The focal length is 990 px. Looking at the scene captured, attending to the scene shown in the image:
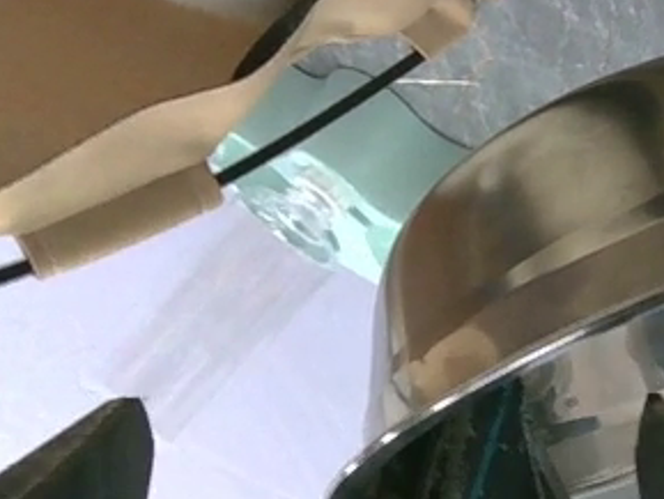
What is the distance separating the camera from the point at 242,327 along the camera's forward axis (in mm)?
902

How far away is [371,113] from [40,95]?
0.23m

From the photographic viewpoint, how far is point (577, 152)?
140 millimetres

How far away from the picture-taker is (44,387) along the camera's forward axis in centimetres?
88.8

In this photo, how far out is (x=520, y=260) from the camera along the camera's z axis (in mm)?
133

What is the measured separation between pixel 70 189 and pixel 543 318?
23.4 centimetres

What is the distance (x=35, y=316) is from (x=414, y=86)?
521 mm

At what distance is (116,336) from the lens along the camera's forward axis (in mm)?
901

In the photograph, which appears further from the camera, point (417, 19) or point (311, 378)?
point (311, 378)

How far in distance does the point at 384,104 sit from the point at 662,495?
429mm

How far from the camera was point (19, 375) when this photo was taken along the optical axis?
0.89 metres

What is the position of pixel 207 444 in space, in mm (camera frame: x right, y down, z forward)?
(-107, 172, 873)

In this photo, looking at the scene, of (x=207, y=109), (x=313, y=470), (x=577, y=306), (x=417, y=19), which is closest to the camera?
(x=577, y=306)

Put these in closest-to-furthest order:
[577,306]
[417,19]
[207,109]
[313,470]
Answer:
1. [577,306]
2. [207,109]
3. [417,19]
4. [313,470]

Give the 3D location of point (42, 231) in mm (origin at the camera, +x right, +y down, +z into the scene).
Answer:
(-94, -6, 335)

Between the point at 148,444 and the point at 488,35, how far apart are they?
1.029 feet

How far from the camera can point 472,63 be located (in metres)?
0.45

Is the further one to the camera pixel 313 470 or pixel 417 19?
pixel 313 470

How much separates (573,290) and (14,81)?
0.882ft

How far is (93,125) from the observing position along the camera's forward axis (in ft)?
1.15

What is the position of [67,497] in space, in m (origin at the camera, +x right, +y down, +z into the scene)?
(-0.030, 0.028, 0.113)

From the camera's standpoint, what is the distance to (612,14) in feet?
1.16
